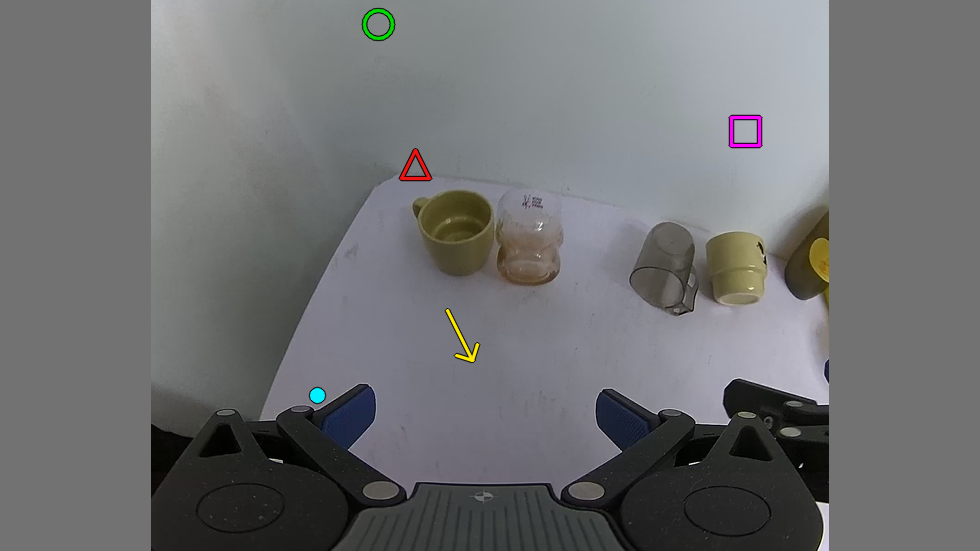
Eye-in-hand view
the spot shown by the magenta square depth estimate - 33.8 centimetres.
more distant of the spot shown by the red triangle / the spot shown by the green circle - The spot shown by the red triangle.
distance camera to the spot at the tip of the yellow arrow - 38.6 centimetres.
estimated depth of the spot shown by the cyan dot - 36.1 centimetres.
